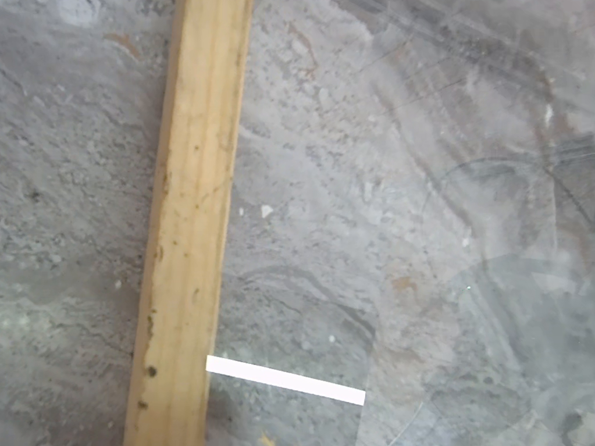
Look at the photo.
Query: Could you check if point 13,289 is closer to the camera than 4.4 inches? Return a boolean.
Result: True
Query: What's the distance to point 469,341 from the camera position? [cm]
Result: Around 14.8 centimetres
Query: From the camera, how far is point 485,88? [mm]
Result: Around 155 millimetres
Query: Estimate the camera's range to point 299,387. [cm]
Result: Around 11.7 centimetres
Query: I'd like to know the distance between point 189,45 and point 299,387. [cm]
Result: Around 9.2 centimetres
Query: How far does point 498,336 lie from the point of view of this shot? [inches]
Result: Around 6.0 inches
